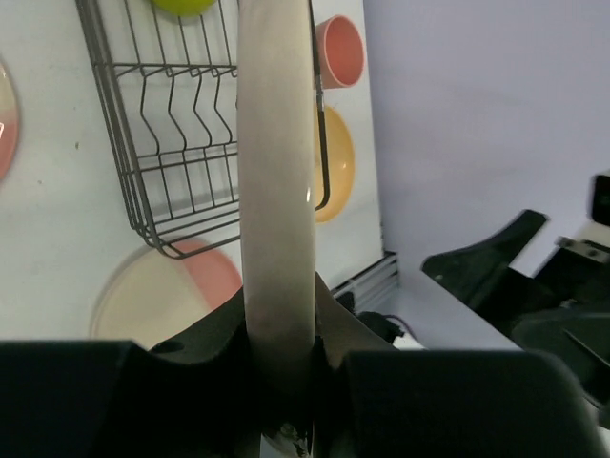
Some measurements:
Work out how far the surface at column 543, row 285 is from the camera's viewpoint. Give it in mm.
roughly 295 millimetres
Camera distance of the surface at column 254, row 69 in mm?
roughly 68 millimetres
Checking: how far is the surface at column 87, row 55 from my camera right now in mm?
roughly 373 millimetres
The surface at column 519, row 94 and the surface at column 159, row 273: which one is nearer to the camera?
the surface at column 159, row 273
